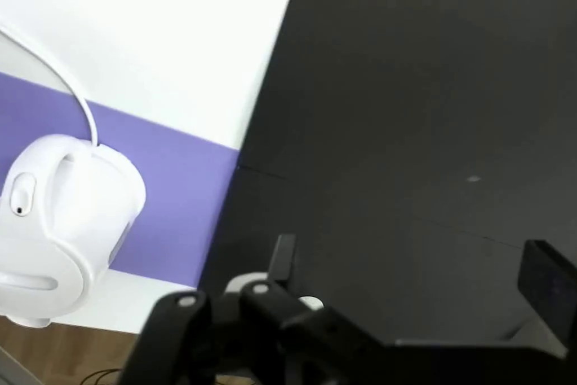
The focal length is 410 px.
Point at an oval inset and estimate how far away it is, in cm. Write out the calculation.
Pixel: (21, 194)
Edge pixels: (19, 215), (25, 172)
Size in the image = sqrt((25 - 19)^2 + (215 - 172)^2) = 43 px
True size: about 3.8 cm
Depth = focal length * true size / size in the image = 410 * 3.8 / 43 = 36.2 cm
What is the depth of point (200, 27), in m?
0.466
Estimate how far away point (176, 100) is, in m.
0.506
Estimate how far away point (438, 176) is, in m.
0.604
